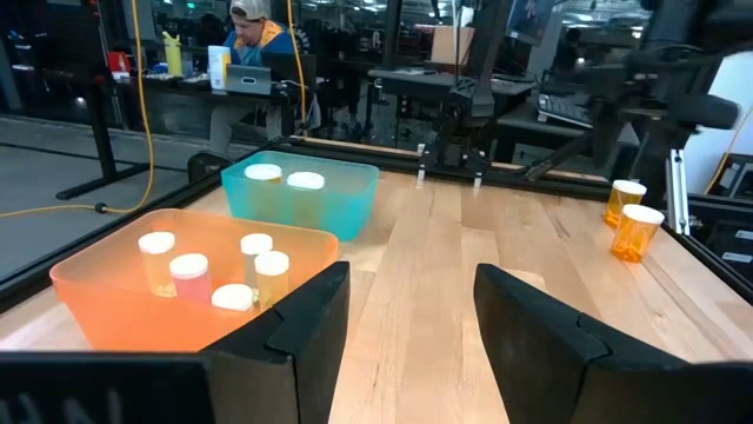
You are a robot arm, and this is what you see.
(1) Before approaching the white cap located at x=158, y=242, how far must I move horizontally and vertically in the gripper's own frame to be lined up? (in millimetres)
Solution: left 198, then down 74
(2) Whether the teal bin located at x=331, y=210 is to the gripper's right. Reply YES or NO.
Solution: NO.
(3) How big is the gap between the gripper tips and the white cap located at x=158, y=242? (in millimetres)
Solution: 289
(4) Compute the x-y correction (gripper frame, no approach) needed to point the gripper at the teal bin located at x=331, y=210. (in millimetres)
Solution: left 70, then down 95
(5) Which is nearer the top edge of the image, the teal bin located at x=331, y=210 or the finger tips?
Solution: The teal bin located at x=331, y=210.
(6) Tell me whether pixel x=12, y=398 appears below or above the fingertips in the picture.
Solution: Below.
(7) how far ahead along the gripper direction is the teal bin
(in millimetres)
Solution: 339
